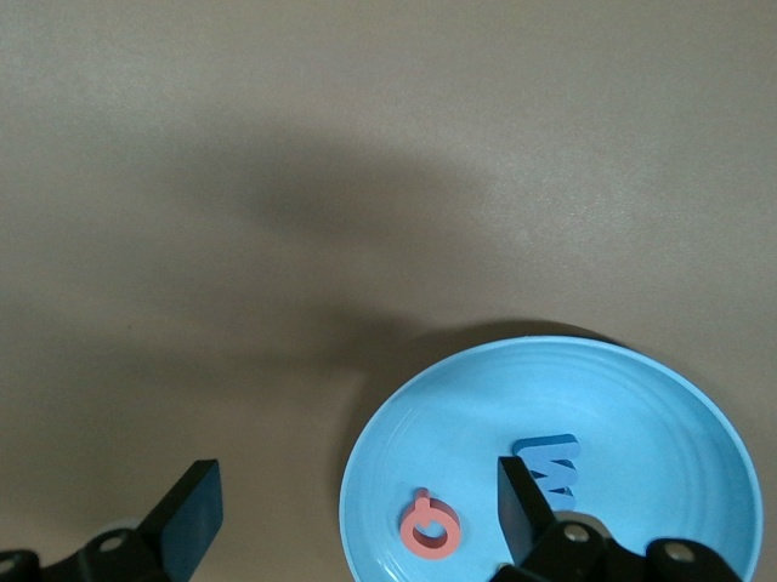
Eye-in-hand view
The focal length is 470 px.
> fingertips to the blue plate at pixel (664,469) under 10 cm? Return a boolean.
false
